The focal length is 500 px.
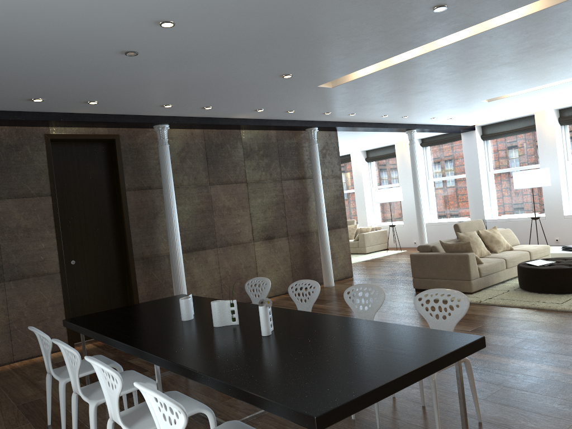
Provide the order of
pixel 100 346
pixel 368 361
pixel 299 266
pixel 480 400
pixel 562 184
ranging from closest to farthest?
1. pixel 368 361
2. pixel 480 400
3. pixel 100 346
4. pixel 299 266
5. pixel 562 184

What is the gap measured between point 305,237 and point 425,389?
541 centimetres

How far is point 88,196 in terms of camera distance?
6934 millimetres

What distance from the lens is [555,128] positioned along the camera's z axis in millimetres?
10786

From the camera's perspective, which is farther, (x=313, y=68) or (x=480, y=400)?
(x=313, y=68)

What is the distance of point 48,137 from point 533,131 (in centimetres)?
1014

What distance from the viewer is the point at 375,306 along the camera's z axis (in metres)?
3.79

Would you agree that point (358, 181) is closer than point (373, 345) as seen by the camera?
No

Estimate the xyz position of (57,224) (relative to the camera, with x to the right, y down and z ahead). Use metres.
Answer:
(-2.97, 0.13, 6.43)

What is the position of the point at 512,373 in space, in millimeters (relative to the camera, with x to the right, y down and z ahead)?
(1796, 1264, 3928)

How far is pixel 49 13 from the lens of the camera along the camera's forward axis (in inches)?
132

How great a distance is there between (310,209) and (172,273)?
308cm

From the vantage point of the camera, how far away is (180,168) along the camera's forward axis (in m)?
7.59

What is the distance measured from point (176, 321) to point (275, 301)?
444 centimetres

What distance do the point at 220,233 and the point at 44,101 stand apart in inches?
131

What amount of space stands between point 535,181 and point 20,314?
9423 mm

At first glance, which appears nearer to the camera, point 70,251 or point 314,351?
point 314,351

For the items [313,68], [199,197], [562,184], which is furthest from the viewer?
[562,184]

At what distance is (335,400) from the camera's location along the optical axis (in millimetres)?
1956

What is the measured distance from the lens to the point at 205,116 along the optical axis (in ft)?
24.2

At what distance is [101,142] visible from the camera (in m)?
7.10

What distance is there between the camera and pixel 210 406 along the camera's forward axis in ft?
13.0

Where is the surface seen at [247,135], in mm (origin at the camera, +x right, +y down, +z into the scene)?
(-650, -1343, 8416)
